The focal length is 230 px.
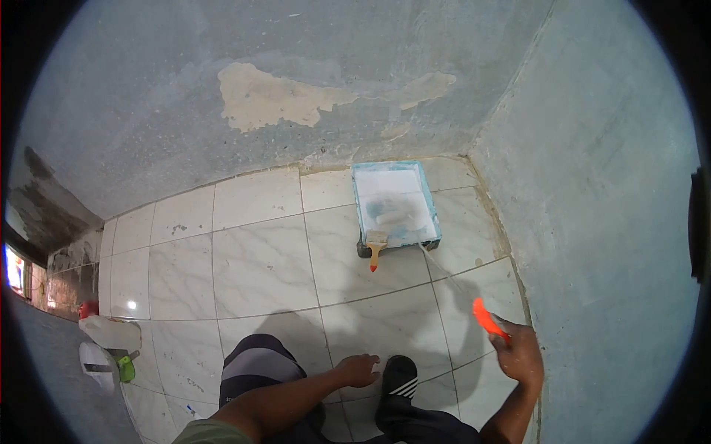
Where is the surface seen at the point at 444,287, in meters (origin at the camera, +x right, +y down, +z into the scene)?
(0.317, 0.230, 0.769)

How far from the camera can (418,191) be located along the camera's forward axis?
34.23 inches

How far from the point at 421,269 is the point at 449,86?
67.7cm

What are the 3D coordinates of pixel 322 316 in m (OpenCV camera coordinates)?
(-0.115, 0.308, 0.712)

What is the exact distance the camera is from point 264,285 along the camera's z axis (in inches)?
29.15

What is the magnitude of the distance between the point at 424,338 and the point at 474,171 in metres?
0.77

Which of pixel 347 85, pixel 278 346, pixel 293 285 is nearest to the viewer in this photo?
pixel 278 346

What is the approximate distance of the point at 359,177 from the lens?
2.842 ft

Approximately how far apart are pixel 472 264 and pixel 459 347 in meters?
0.33

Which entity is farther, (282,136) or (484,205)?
(484,205)

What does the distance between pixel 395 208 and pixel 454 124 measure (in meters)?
0.47

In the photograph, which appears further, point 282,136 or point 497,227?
point 497,227

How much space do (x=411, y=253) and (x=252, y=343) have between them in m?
0.59

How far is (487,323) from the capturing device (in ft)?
1.20

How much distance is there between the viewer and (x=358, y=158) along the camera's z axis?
936 millimetres

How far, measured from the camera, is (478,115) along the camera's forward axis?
80.8 cm

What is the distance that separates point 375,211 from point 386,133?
33.0cm

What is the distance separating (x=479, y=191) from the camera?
0.93 m

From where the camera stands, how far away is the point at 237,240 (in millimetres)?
800

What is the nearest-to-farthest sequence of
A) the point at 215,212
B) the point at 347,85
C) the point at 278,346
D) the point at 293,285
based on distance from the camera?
the point at 278,346, the point at 347,85, the point at 293,285, the point at 215,212

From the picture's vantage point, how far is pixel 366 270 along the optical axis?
2.516ft

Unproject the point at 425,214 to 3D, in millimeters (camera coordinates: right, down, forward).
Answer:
(249, -34, 814)
